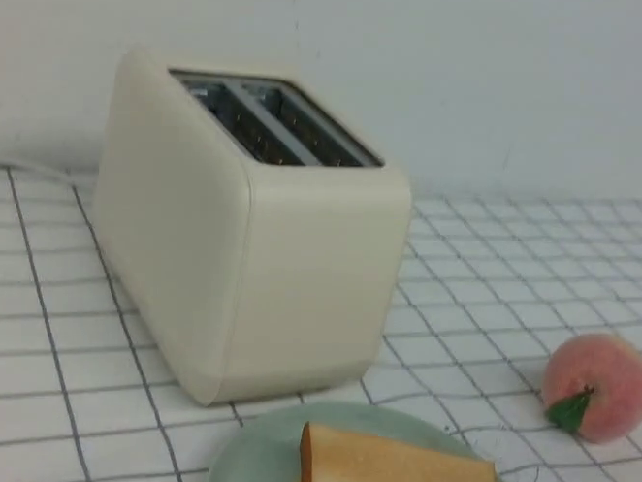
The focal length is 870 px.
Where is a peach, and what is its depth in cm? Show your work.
Position in the image: (598, 374)
Edges: (574, 432), (621, 340)
Apparent span = sqrt((621 - 574)^2 + (432 - 340)^2) = 103 px
Physical span ≈ 7.3 cm
Depth = focal length * physical span / apparent span = 870 * 7.3 / 103 = 61.7 cm
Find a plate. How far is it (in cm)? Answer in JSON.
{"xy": [253, 471], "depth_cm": 50.5}
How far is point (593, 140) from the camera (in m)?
0.98
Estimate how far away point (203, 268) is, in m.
0.49
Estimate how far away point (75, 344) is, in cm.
56.1
